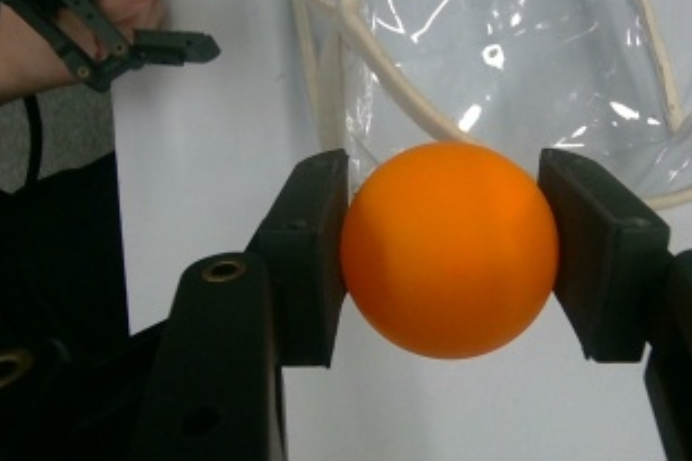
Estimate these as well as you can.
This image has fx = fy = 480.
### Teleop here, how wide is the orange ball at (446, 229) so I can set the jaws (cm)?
4.3 centimetres

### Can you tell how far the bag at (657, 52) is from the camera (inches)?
13.0 inches

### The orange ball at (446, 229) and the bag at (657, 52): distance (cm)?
31.1 centimetres

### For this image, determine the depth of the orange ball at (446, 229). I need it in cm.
8.9 centimetres

